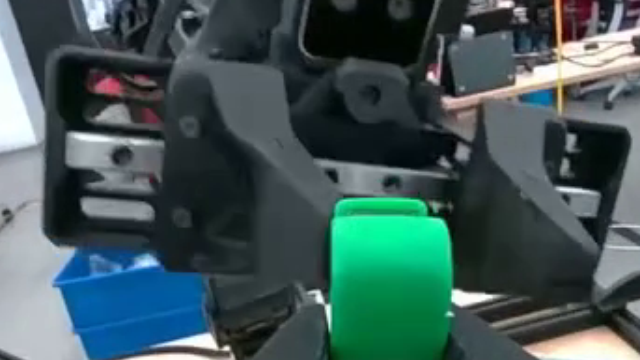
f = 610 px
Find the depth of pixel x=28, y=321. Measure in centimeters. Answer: 277.1
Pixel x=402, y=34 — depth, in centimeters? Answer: 20.4
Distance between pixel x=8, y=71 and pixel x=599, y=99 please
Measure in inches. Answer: 188.5
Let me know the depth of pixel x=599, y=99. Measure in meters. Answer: 4.746
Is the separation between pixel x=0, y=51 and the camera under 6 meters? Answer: Yes.
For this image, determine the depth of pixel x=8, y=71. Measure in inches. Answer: 198.9
